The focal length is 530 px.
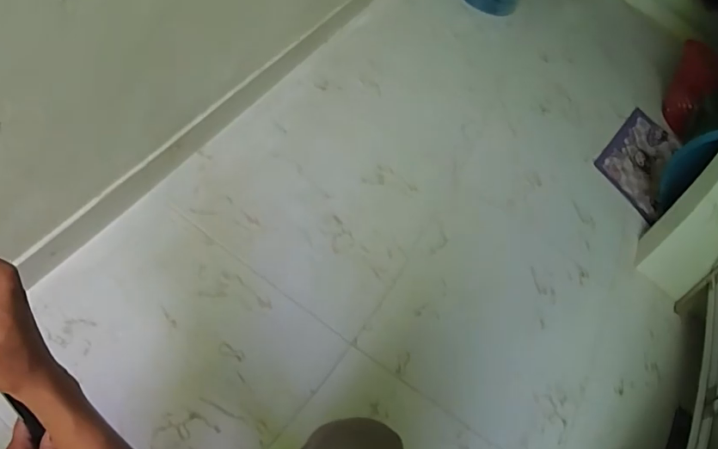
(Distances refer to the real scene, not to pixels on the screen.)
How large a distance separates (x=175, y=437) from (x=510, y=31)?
1.588 meters

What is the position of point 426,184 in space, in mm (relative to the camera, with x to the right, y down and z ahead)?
(157, -86, 1208)

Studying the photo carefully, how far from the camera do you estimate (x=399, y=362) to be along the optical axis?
3.091 feet

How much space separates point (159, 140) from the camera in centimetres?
91.6

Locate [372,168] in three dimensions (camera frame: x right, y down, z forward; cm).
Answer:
(3.2, -12.3, 119.0)

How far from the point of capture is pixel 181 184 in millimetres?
1002

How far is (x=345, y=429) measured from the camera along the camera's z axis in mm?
445

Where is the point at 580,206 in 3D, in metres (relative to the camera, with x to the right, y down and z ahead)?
(0.614, -0.025, 1.355)

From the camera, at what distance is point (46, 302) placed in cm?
76.6

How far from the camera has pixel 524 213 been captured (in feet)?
4.123

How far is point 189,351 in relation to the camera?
831 mm

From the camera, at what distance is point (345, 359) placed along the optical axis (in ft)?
2.995

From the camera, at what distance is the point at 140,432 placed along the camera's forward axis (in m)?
0.731
